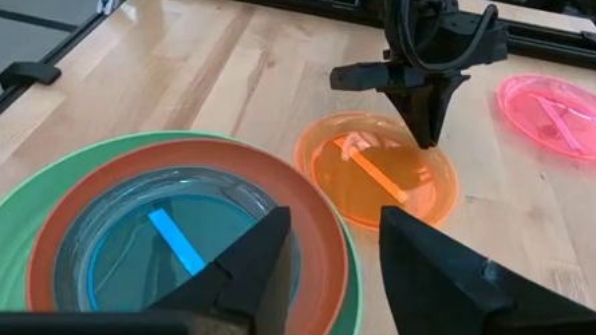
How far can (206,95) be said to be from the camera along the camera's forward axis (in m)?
0.482

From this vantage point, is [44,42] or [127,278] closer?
[127,278]

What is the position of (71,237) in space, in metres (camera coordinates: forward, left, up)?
(0.279, 0.147, -0.045)

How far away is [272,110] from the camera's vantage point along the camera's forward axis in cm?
47.7

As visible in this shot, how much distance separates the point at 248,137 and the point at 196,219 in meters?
0.142

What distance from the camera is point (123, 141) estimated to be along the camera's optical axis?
343mm

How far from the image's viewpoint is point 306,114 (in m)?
0.480

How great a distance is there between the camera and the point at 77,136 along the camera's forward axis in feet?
1.359

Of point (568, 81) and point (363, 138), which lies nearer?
point (363, 138)

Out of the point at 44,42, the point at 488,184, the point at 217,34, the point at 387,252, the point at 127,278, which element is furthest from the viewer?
the point at 44,42

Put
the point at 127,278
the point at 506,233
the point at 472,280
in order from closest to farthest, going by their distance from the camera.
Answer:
1. the point at 472,280
2. the point at 127,278
3. the point at 506,233

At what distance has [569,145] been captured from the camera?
0.496 meters

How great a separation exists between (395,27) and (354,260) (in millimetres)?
208

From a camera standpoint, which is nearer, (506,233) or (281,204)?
(281,204)

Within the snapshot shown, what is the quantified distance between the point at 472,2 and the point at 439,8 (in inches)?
17.38

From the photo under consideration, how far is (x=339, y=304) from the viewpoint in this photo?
0.271 m

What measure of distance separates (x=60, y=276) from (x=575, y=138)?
1.754 feet

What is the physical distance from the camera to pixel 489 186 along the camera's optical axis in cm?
43.5

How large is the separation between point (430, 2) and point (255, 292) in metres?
0.356

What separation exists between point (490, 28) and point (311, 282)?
0.845 ft

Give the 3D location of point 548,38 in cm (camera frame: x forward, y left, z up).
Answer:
(65.5, -38.1, 19.7)

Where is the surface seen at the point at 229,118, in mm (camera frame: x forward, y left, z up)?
(459, 73, 52)

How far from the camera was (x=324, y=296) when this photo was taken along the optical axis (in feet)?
0.917
